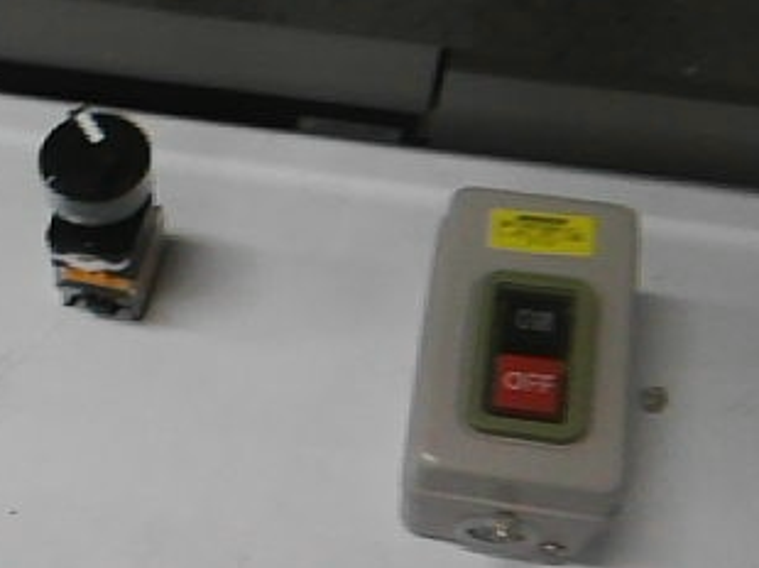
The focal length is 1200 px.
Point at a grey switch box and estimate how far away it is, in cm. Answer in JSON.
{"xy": [515, 459], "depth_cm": 32.6}
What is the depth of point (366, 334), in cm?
40.7
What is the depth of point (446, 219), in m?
0.371
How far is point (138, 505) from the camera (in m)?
0.378
